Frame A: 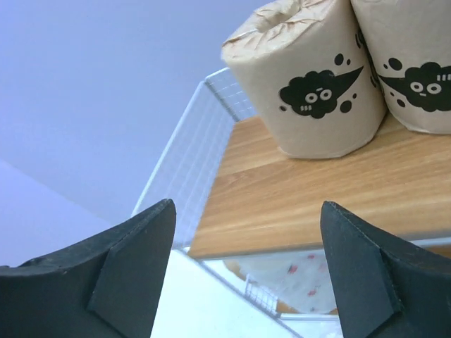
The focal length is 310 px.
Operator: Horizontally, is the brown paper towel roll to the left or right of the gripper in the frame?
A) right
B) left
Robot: A
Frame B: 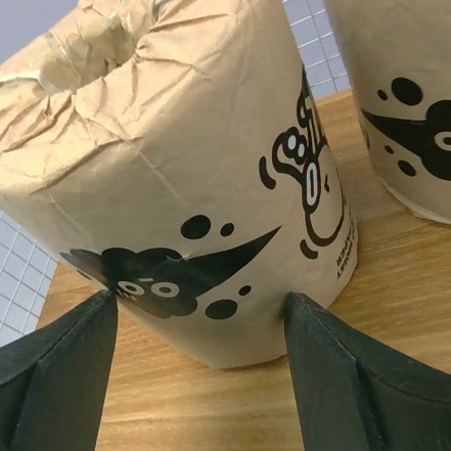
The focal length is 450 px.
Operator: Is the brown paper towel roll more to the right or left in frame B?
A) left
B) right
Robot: A
